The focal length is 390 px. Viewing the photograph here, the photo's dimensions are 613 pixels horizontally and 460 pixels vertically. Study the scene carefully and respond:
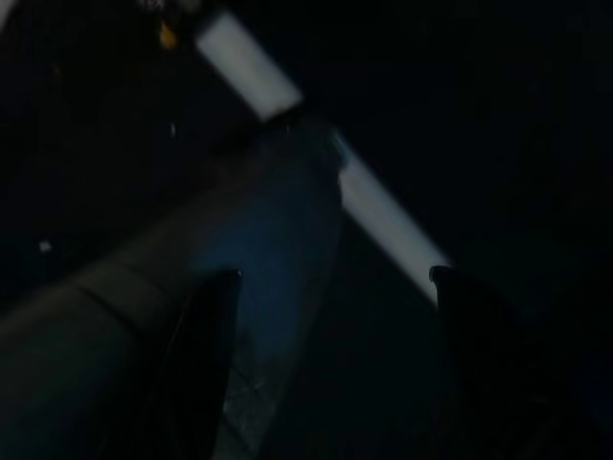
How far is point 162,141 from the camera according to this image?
442 millimetres

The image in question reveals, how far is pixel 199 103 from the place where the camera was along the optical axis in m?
0.428

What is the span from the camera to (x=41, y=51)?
1.384 feet

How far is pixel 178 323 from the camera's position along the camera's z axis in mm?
91

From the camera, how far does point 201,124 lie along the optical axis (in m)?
0.434

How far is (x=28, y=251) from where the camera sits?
0.497m

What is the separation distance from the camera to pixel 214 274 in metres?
0.110

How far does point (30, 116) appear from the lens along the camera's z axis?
1.466 ft
